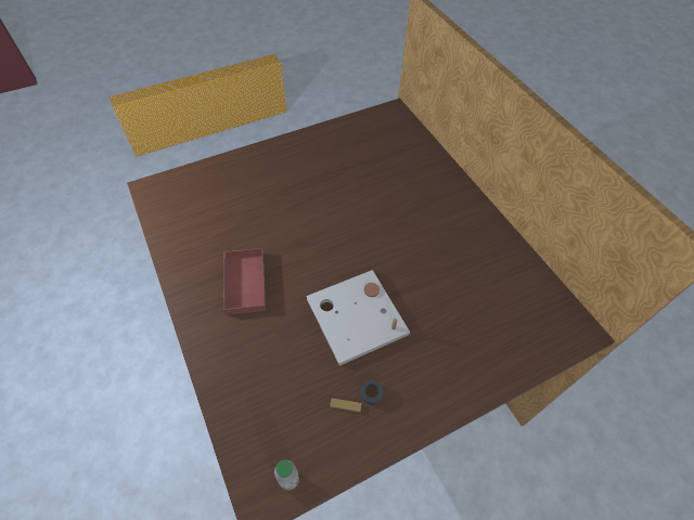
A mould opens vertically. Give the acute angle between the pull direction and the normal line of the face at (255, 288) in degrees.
0 degrees
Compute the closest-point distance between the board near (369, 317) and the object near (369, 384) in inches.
2.6 inches
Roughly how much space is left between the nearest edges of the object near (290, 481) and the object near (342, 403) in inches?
6.0 inches
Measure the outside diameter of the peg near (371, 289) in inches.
1.6 inches
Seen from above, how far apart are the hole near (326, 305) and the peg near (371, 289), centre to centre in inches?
4.9 inches
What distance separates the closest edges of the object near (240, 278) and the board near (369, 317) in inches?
4.3 inches
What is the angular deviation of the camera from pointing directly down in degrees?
34 degrees
